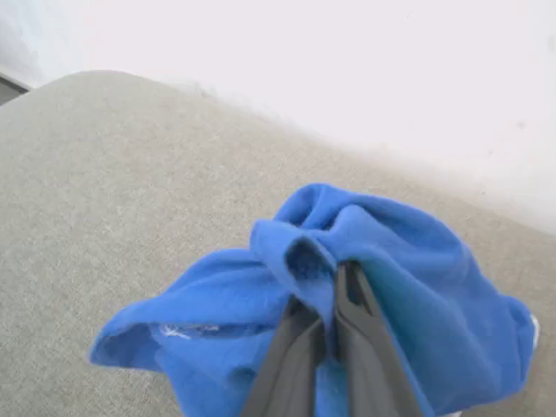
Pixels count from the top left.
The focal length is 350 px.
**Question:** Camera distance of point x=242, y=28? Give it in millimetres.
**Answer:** 549 mm

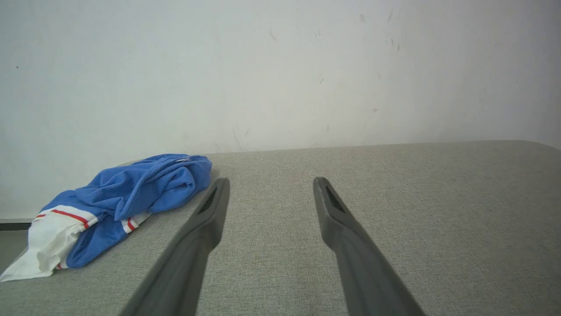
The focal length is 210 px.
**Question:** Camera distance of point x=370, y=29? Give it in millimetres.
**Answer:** 480 mm

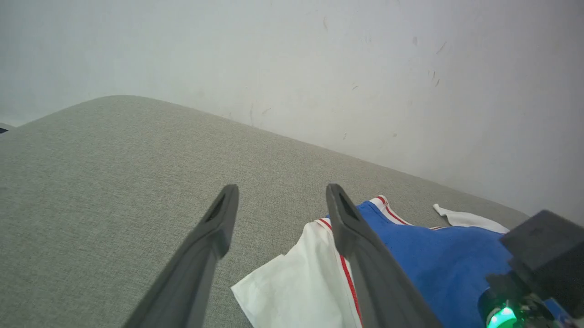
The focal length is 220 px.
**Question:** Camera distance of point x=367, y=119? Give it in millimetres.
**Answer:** 596 mm

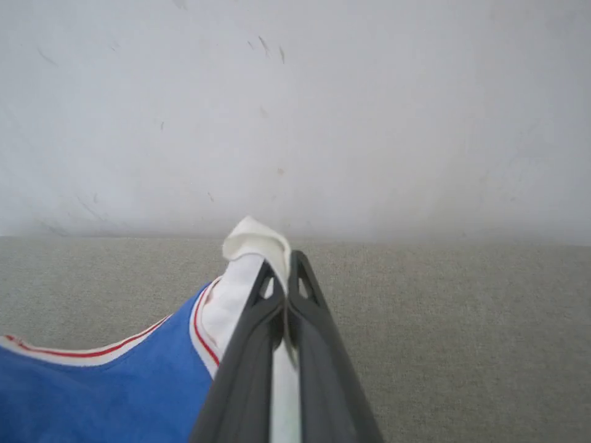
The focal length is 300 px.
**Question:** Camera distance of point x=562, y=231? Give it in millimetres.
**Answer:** 425 mm

